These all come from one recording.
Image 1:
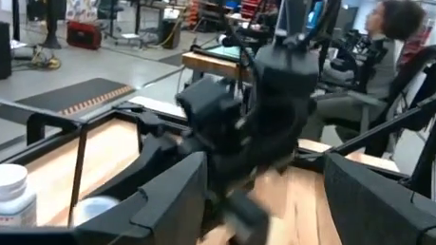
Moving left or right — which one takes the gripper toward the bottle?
Left.
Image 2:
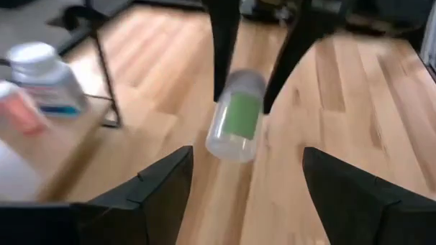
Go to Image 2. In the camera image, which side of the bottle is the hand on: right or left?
Right.
